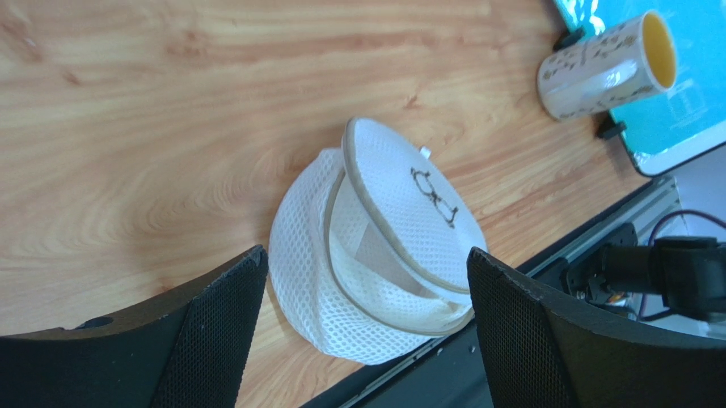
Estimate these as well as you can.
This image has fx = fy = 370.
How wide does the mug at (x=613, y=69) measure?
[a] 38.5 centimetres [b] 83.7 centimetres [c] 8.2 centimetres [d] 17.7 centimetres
c

